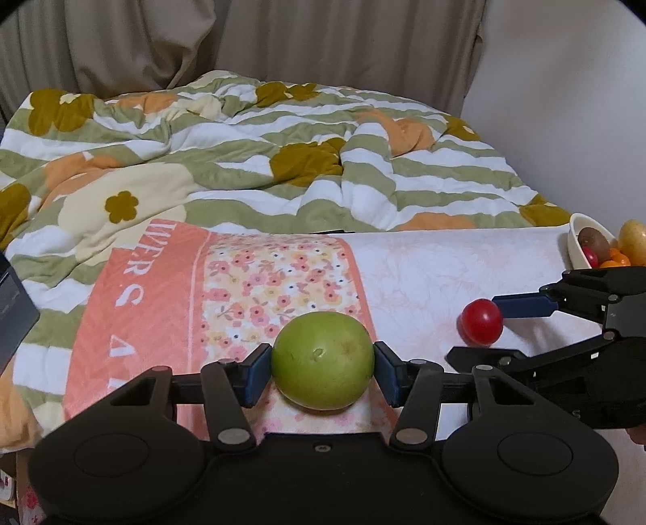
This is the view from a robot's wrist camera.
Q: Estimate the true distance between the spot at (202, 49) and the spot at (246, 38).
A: 17.1 centimetres
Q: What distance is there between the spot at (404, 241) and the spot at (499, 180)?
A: 68.3 centimetres
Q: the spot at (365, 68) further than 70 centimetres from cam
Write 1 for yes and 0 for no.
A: 1
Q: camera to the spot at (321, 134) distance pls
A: 68.9 centimetres
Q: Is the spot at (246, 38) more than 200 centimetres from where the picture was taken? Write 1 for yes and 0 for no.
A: 0
